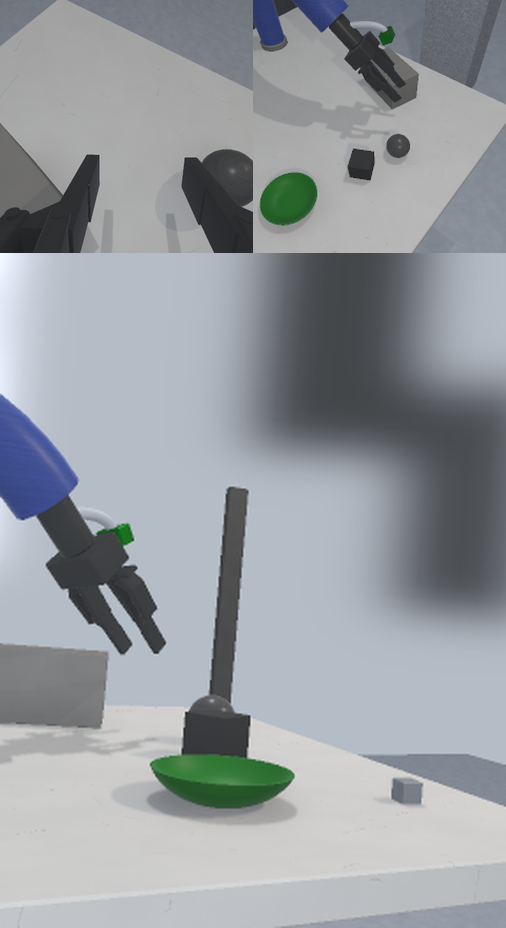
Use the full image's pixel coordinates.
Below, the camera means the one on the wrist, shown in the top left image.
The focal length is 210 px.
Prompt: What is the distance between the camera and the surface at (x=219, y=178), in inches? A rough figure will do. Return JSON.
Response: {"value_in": 7}

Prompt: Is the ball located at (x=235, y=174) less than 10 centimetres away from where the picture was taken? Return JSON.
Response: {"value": false}

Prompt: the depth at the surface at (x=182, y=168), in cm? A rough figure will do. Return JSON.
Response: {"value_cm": 24}

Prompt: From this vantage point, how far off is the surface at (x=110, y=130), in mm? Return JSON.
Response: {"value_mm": 245}

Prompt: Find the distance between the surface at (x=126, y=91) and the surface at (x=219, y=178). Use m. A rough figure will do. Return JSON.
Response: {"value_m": 0.15}

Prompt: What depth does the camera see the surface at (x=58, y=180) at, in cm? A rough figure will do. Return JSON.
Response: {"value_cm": 21}

